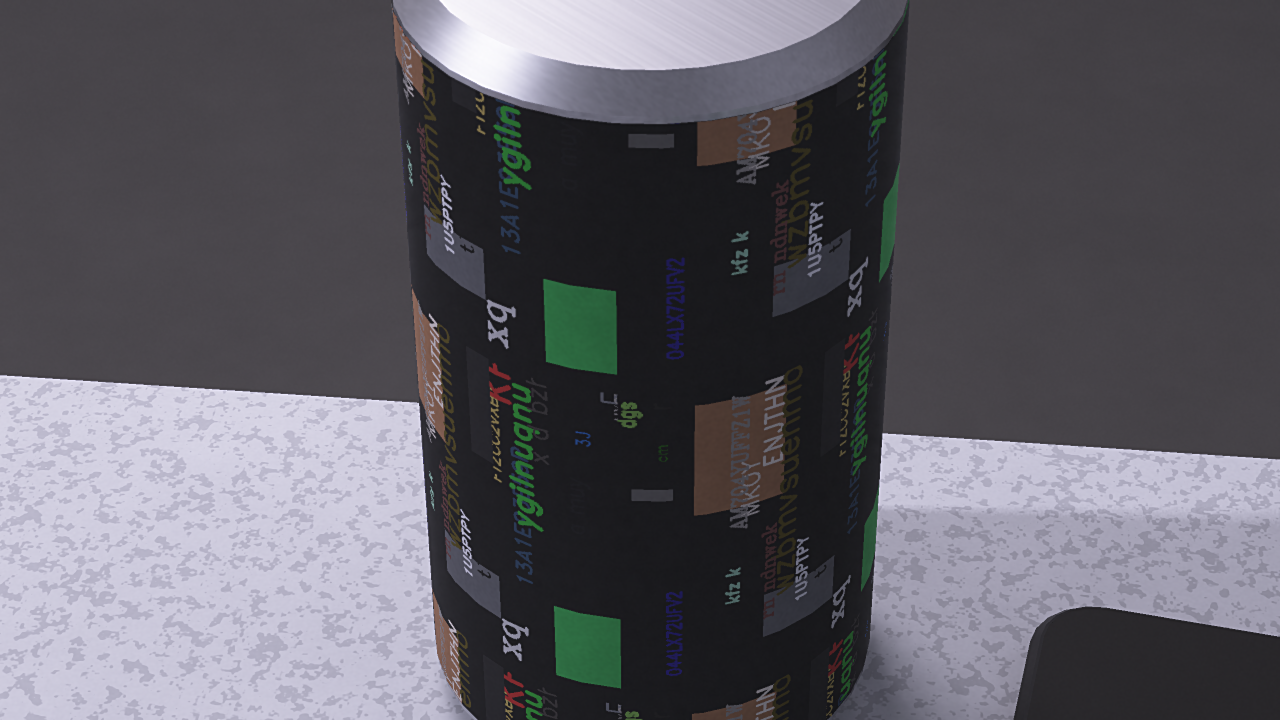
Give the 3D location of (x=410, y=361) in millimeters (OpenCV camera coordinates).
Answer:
(-121, 1, 1478)

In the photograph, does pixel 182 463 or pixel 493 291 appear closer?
pixel 493 291

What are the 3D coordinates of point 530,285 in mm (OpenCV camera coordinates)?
(-14, -9, 352)

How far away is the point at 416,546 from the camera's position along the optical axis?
449 millimetres

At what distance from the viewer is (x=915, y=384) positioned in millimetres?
1460

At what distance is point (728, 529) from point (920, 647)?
0.221ft

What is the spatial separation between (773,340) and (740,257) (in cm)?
1.5

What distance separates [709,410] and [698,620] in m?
0.04

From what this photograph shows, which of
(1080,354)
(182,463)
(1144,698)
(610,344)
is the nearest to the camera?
(610,344)

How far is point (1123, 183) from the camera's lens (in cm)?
160.3

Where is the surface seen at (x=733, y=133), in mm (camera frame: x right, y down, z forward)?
(11, -27, 336)

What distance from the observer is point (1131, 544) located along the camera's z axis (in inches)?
17.67

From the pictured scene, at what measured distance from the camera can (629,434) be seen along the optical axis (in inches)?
14.27

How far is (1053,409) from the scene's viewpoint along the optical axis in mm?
1443

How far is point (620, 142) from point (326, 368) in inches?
45.29

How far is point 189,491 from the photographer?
460 mm

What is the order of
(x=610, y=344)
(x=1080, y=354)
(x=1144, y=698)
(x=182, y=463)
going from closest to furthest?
(x=610, y=344), (x=1144, y=698), (x=182, y=463), (x=1080, y=354)

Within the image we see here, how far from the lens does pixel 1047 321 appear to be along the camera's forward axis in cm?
150.2

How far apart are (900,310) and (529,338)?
45.80 inches

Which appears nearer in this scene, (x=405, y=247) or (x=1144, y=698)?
(x=1144, y=698)

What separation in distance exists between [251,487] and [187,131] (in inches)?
47.90

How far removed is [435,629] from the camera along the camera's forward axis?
1.378ft
